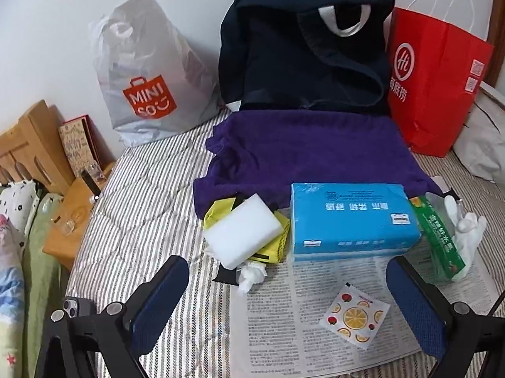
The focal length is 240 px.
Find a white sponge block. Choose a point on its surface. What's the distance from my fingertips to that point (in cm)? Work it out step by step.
Where the fingertips would meet: at (287, 251), depth ≈ 13.1 cm
White sponge block: at (251, 225), depth ≈ 25.5 cm
Forward = object depth − fingertip depth = 25.5 − 13.1 = 12.4 cm
Right of the fingertips ≈ -3.9 cm
Down from the fingertips ≈ 0.5 cm
Straight-line distance = √(forward² + right² + down²) = √(12.4² + (-3.9)² + 0.5²) = 13.0 cm
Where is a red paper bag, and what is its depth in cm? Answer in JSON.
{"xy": [440, 62], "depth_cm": 29.3}
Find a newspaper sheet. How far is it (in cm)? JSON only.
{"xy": [277, 340], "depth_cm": 21.7}
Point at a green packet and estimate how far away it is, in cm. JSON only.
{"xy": [448, 262], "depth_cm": 24.5}
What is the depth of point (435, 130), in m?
0.384
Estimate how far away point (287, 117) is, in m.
0.454
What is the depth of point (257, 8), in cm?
35.5
